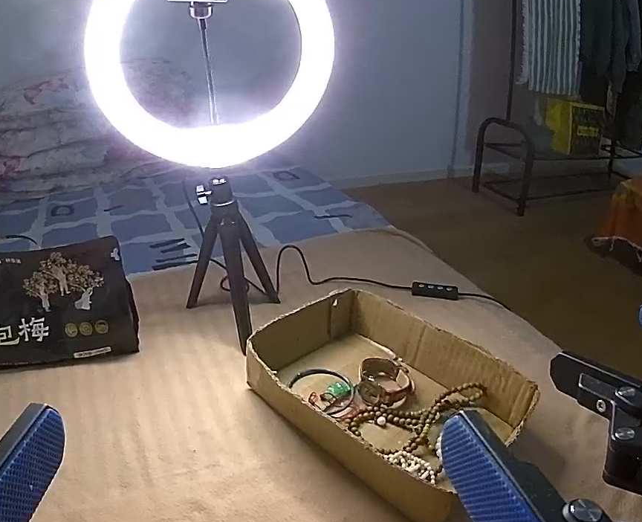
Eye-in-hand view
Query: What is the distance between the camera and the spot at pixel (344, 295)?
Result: 53.4 centimeters
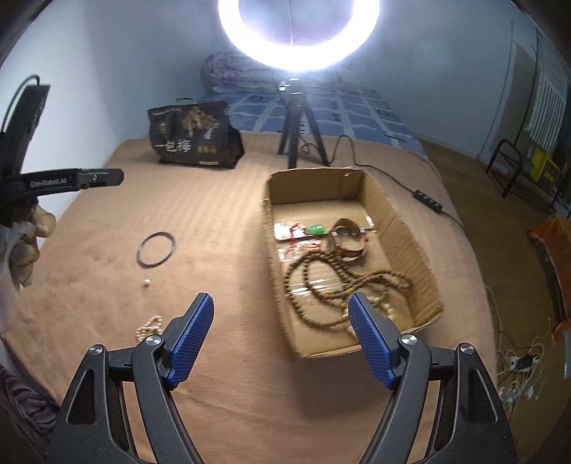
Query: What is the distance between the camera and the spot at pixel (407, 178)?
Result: 42.9 centimeters
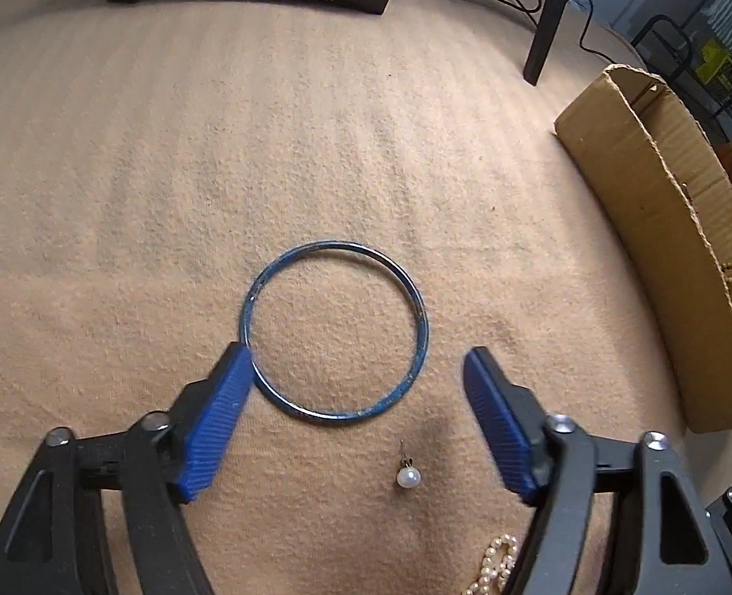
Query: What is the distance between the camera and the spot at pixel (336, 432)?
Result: 12.3 centimeters
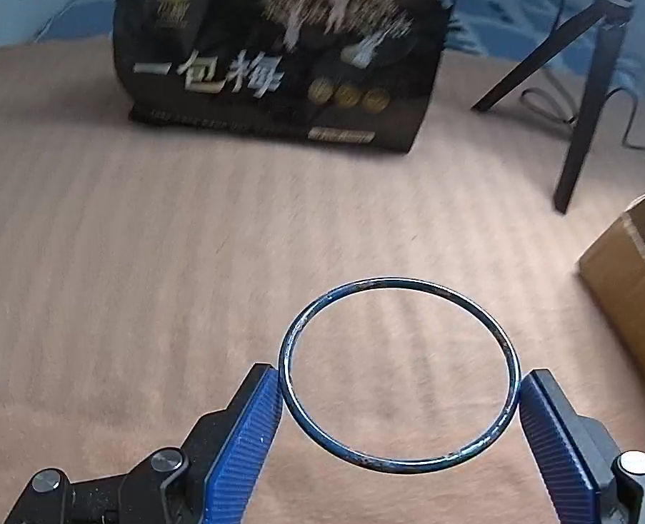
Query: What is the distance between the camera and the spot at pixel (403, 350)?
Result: 22.9 centimeters
